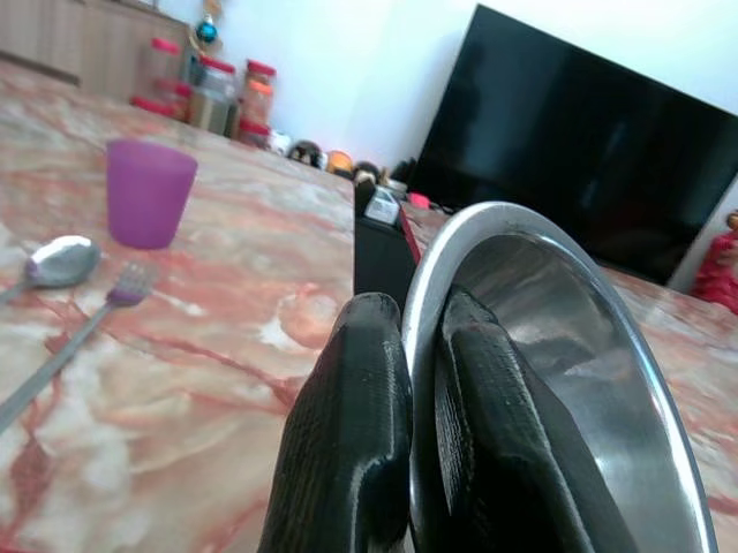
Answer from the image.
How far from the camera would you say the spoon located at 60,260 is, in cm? About 32 cm.
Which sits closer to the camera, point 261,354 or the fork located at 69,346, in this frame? The fork located at 69,346.
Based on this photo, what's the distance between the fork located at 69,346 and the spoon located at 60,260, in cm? About 8 cm.
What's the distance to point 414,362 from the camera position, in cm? About 8 cm.
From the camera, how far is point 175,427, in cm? About 24 cm.
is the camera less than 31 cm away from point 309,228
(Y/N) N.
